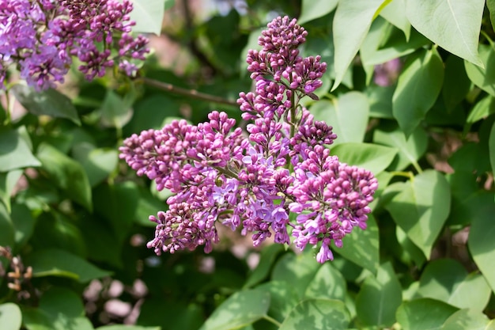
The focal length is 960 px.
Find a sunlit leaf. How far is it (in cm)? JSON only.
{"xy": [417, 89], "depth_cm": 61.4}
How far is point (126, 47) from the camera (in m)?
0.620
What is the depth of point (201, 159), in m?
0.491
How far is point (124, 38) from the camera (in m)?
0.614
